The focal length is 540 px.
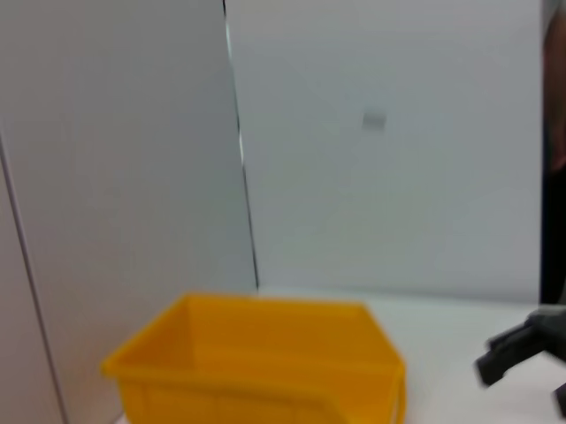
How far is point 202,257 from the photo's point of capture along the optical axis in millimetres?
691

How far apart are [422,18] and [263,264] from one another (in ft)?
1.365

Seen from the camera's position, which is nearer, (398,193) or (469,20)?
(469,20)

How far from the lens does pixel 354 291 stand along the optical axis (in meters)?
0.760

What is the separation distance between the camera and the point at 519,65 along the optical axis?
2.135 ft

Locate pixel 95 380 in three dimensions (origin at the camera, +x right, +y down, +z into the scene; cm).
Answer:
(-17.3, 15.8, 51.7)

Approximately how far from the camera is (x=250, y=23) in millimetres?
732

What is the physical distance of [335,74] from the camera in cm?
71.8

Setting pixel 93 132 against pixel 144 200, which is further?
pixel 144 200

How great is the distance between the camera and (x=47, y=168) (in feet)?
1.501

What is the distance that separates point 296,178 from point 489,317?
1.031 ft

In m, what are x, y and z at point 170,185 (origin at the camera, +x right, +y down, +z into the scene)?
(-0.123, -0.034, 0.622)

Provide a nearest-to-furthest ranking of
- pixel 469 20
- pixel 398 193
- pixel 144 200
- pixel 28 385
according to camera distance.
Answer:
pixel 28 385 < pixel 144 200 < pixel 469 20 < pixel 398 193

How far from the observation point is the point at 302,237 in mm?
807

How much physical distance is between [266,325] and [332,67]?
375mm

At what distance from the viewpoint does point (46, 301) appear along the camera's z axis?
460mm

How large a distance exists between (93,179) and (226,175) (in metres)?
0.262
